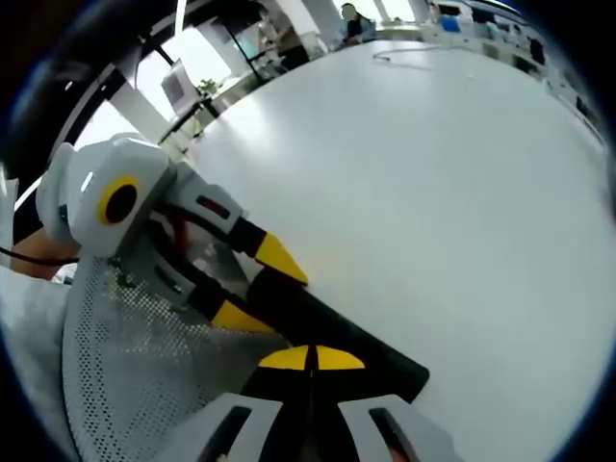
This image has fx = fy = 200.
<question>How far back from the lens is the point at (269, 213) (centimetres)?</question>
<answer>Maybe 22.4 cm.</answer>
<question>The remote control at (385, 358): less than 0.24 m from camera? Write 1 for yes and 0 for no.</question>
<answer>1</answer>
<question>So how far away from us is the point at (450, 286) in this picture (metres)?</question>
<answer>The camera is 0.119 m from the point at (450, 286).</answer>
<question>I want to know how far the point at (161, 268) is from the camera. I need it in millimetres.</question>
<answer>The camera is 111 mm from the point at (161, 268).</answer>
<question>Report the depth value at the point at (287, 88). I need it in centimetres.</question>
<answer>About 48.6 cm.</answer>
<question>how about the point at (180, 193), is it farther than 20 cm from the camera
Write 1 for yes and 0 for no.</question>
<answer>0</answer>
